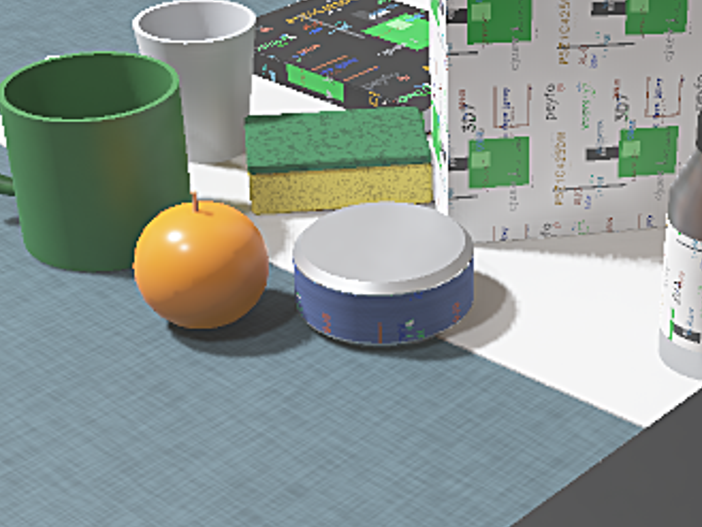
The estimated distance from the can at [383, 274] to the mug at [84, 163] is 0.16 m.
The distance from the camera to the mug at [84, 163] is 0.74 m.
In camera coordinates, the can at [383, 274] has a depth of 0.69 m.
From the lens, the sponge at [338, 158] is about 0.80 m away.
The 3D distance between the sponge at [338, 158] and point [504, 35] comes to 0.12 m.
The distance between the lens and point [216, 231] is 0.70 m.
